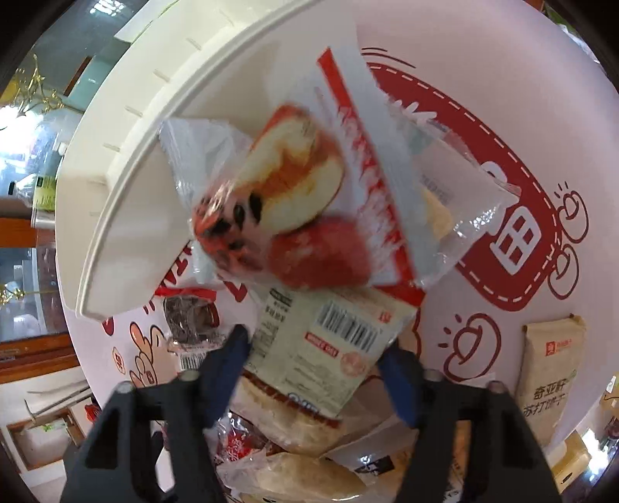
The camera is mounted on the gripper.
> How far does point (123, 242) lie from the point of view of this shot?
0.110 meters
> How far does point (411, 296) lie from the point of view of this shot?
0.093 meters
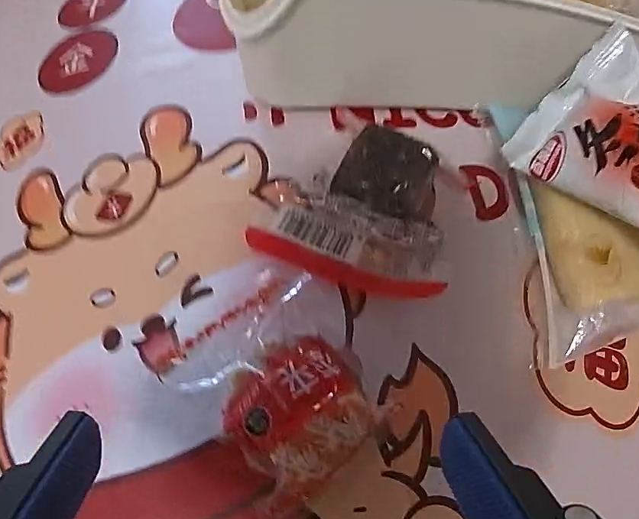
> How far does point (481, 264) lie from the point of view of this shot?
0.204 meters
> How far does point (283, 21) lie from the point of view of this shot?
0.172 meters
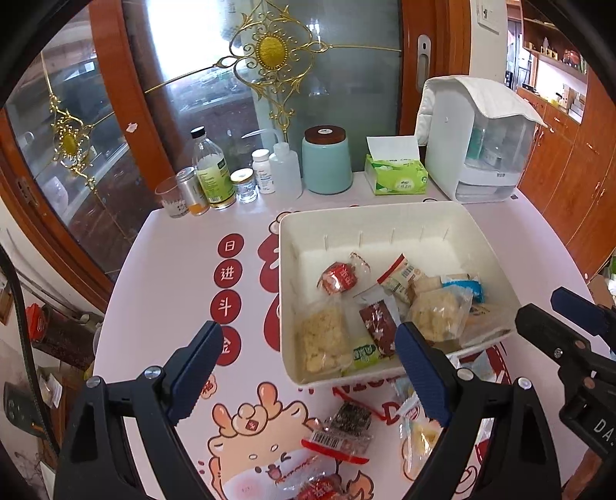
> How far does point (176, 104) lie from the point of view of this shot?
0.390 meters
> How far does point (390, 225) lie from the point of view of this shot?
0.377 meters
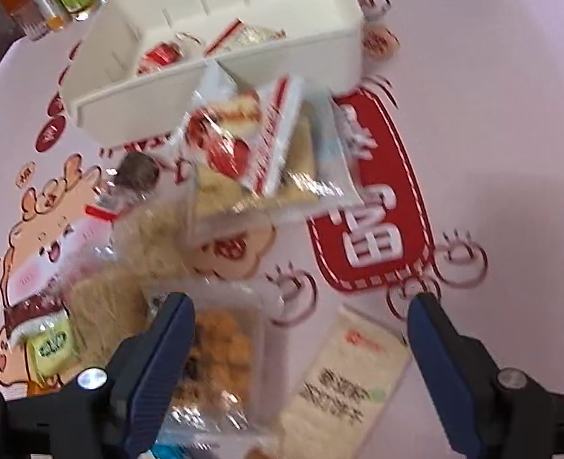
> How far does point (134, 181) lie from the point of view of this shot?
0.361 meters
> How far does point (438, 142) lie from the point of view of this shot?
0.323 meters
